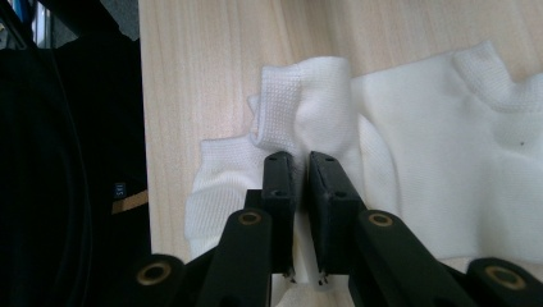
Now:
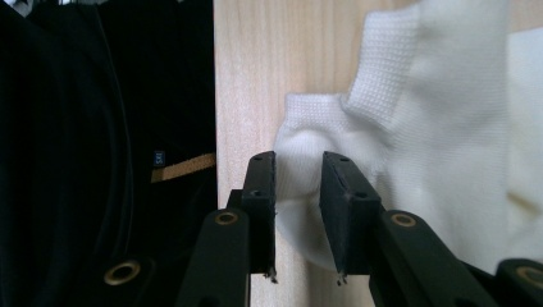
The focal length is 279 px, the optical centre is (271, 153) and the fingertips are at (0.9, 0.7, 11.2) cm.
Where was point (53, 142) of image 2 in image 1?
[8, 186]
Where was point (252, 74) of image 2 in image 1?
[176, 123]
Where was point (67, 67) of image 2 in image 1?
[22, 112]
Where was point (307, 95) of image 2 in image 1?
[220, 140]
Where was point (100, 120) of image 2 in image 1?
[57, 160]
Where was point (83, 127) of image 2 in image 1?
[40, 168]
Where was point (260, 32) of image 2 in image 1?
[181, 85]
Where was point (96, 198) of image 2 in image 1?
[56, 235]
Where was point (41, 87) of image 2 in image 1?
out of view
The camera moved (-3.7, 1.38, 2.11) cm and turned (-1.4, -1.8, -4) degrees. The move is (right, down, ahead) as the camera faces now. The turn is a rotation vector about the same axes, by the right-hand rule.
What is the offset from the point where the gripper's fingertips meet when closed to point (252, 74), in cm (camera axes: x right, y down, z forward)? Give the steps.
Match in image 1: (176, 123)
Lens distortion: small
With the camera's turn undone = (176, 123) rotated by (1.4, 1.8, 4) degrees = (188, 110)
Shift in x = 188 - 252 = -64 px
Pixels from centre = 188 - 271 = -83 px
Depth = (focal length * move right - pixels from centre * move ahead) / shift = (279 * (-3.7) - (-83) * 2.11) / (-64) = (-1032.3 - (-175.13)) / (-64) = -857.17 / (-64) = 13.4 cm
Right of the camera = (x - centre x) * depth / focal length = (252 - 271) * 13.4 / 279 = -0.9 cm
Down from the camera = (y - centre y) * depth / focal length = (74 - 153) * 13.4 / 279 = -3.8 cm
From the fingertips = (right, down, depth) - fingertips = (-0.9, -3.8, 13.4) - (0.9, 0.7, 11.2) = (-1.8, -4.5, 2.2) cm
Would the fingertips close on that exact spot? no
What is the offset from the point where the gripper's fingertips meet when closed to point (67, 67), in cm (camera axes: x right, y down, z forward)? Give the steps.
Match in image 1: (22, 112)
Lens distortion: small
With the camera's turn undone = (22, 112) rotated by (1.4, 1.8, 4) degrees = (40, 90)
Shift in x = 40 - 67 = -27 px
Pixels from centre = 40 - 271 = -231 px
Depth = (focal length * move right - pixels from centre * move ahead) / shift = (279 * (-3.7) - (-231) * 2.11) / (-27) = (-1032.3 - (-487.41)) / (-27) = -544.89 / (-27) = 20.2 cm
Right of the camera = (x - centre x) * depth / focal length = (67 - 271) * 20.2 / 279 = -14.8 cm
Down from the camera = (y - centre y) * depth / focal length = (67 - 153) * 20.2 / 279 = -6.2 cm
From the fingertips = (right, down, depth) - fingertips = (-14.8, -6.2, 20.2) - (0.9, 0.7, 11.2) = (-15.7, -6.9, 9.0) cm
Would the fingertips close on that exact spot? no
